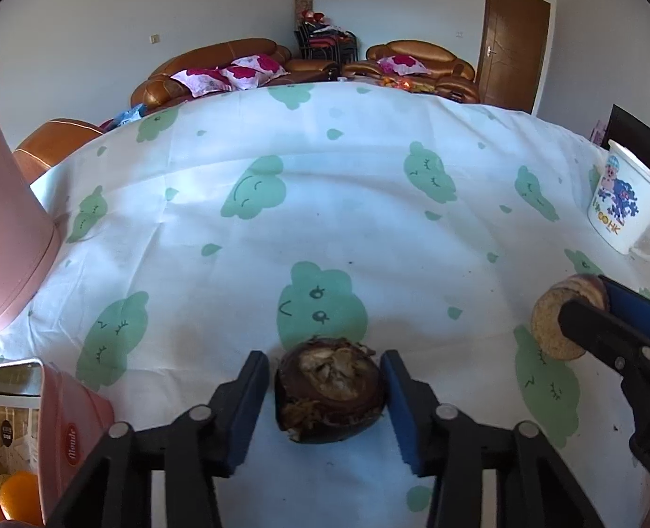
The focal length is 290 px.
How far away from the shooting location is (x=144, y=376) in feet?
0.371

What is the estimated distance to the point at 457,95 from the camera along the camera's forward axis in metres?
2.405

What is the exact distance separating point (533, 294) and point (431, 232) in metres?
0.080

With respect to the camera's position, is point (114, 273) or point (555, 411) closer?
point (555, 411)

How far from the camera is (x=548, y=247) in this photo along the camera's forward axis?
0.176m

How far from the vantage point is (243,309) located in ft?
0.467

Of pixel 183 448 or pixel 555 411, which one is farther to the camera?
pixel 555 411

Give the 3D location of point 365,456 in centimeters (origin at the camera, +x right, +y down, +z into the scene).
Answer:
(1.6, 7.5, 9.3)

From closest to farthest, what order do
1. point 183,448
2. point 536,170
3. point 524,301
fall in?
point 183,448, point 524,301, point 536,170

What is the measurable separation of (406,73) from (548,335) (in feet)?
10.735

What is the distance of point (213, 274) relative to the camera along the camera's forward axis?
0.523ft

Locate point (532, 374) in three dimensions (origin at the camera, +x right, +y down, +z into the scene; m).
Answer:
(0.108, 0.055, 0.111)

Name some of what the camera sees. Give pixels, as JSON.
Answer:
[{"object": "white cartoon mug", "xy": [627, 204]}, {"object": "dark brown water chestnut", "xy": [331, 394]}, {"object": "pink tin box", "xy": [57, 415]}]

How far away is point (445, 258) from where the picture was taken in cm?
16.5

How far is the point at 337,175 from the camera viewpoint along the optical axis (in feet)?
0.724

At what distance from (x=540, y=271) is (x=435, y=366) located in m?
0.114

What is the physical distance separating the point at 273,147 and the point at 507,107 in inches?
169.60

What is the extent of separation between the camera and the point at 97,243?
7.08 inches
